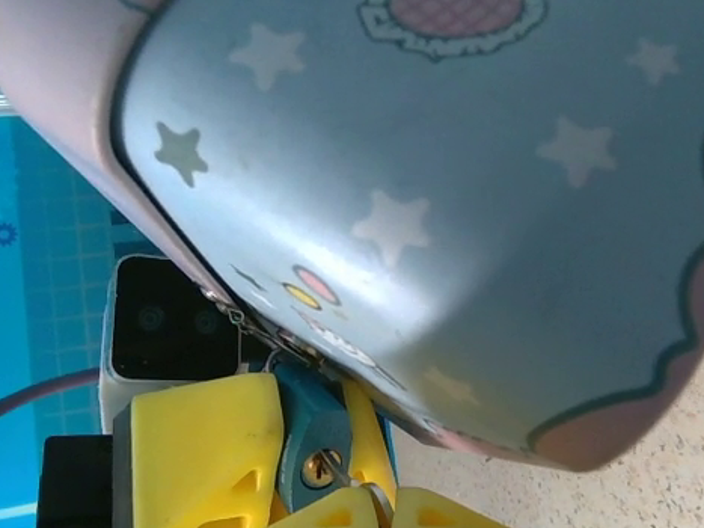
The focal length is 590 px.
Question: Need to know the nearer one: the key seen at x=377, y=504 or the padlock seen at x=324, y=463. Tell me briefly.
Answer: The key.

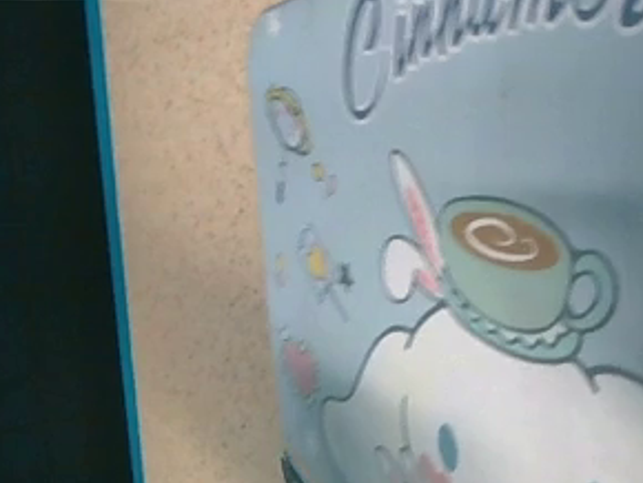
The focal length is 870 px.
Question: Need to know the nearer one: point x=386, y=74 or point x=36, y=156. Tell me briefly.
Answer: Point x=386, y=74.

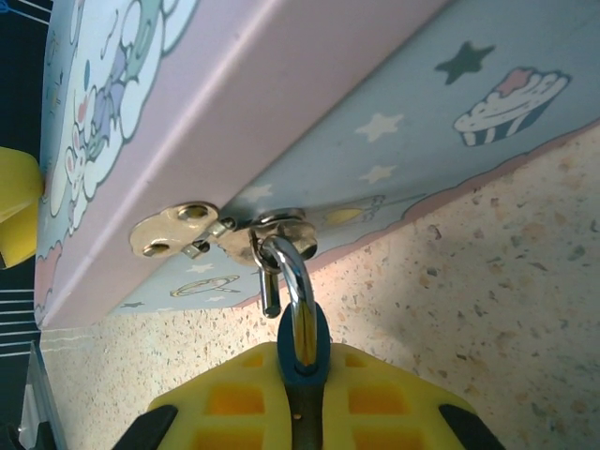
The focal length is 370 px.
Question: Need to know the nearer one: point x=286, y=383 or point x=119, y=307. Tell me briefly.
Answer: Point x=286, y=383.

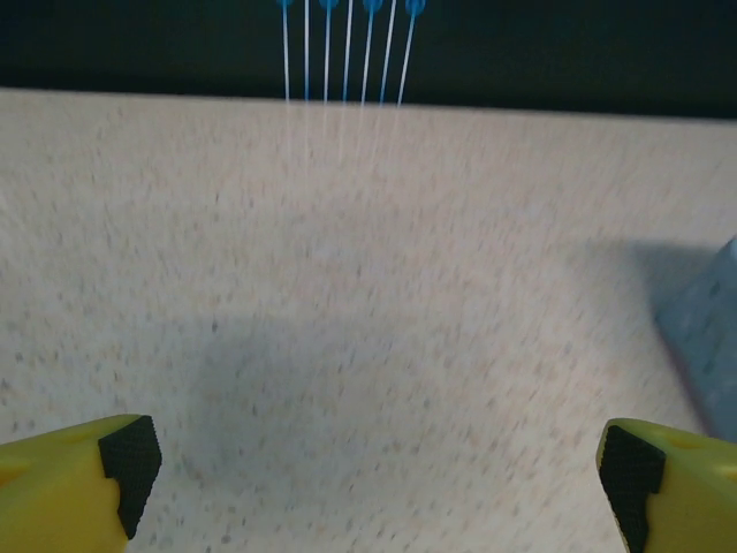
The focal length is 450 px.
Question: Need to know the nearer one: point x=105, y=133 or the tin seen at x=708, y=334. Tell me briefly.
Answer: The tin seen at x=708, y=334.

